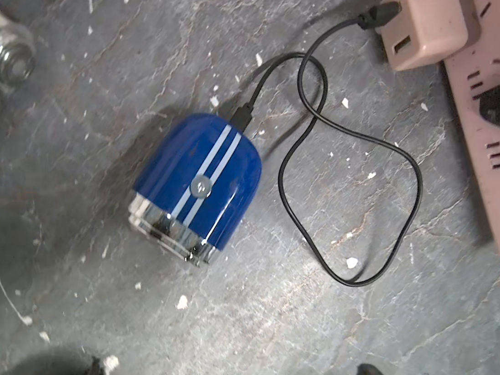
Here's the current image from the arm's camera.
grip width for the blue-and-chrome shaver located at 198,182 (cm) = 5.3
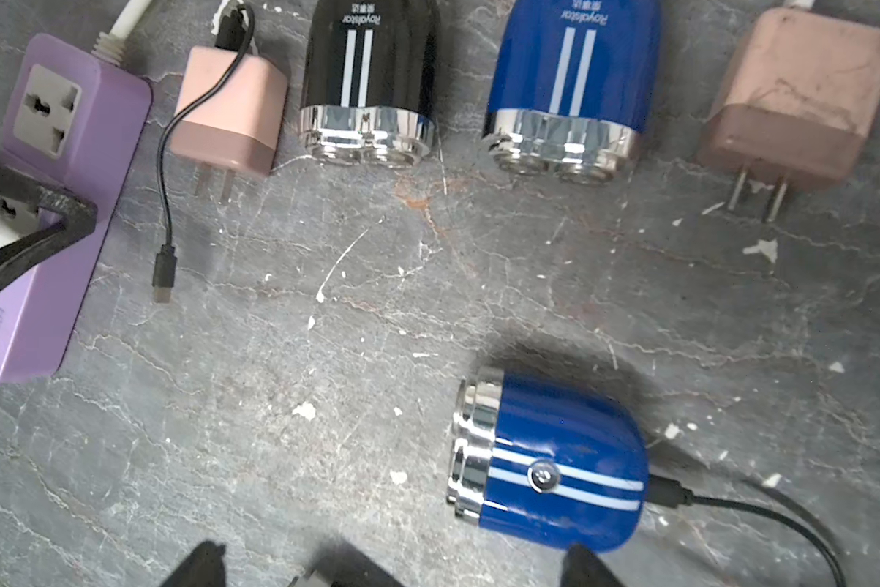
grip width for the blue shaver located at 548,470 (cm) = 6.8
